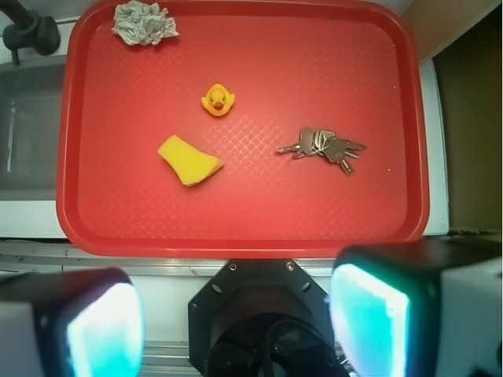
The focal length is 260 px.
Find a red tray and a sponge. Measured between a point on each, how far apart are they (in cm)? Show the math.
Red tray: at (244, 236), depth ≈ 28.1 cm
Sponge: at (189, 160), depth ≈ 26.1 cm
Difference in the image plane ≈ 9.6 cm
Depth difference = 28.1 - 26.1 = 2.0 cm
Straight-line distance = √(difference in the image plane² + depth difference²) = √(9.6² + 2.0²) = 9.8 cm
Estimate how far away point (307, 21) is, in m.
0.299
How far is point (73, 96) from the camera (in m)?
0.279
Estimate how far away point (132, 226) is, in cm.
27.8
